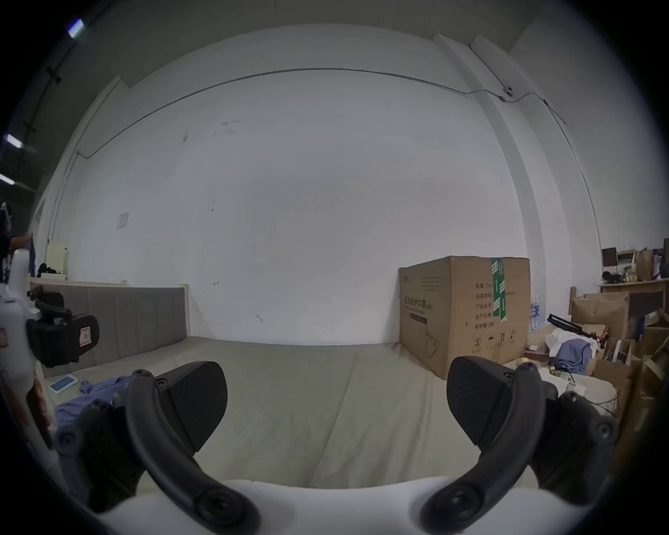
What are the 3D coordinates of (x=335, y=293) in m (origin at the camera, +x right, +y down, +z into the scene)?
(0.005, 0.162, 1.253)

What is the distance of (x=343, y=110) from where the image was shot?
1369 mm

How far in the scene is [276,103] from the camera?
1.373 metres

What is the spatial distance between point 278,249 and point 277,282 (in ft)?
0.720

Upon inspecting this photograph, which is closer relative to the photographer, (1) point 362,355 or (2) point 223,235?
(1) point 362,355

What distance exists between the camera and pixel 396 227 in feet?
4.254

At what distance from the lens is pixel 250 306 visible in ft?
4.027

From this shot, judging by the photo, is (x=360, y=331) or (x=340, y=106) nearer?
(x=360, y=331)

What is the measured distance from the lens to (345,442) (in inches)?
13.75

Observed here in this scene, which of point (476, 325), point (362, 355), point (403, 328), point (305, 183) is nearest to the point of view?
point (476, 325)

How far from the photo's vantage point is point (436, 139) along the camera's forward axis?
4.445 ft

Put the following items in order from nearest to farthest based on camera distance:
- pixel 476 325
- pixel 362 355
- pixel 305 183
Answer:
pixel 476 325, pixel 362 355, pixel 305 183

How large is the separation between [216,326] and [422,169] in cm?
193.1

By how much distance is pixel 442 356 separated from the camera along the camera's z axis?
0.675 meters

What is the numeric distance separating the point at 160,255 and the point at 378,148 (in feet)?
6.479

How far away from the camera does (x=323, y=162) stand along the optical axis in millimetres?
1325

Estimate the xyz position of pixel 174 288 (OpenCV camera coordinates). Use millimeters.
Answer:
(-1079, 140, 1055)

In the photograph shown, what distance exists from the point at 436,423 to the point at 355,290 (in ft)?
3.069

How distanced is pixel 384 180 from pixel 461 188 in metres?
0.676

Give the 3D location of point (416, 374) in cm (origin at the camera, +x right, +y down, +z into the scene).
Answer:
(34.5, 44.7, 71.2)

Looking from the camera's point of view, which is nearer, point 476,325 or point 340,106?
point 476,325

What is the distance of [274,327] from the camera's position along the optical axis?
122.0cm

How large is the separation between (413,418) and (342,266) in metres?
0.966
